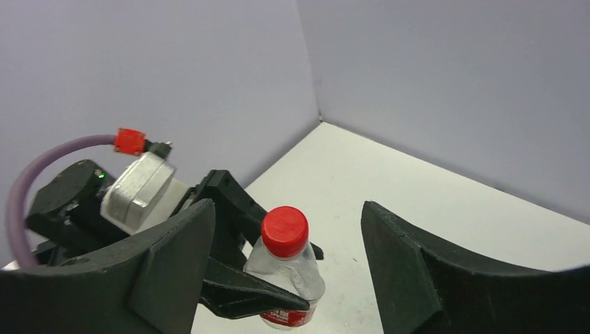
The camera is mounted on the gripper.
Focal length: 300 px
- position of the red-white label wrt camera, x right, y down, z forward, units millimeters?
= (-5, 138, 274)
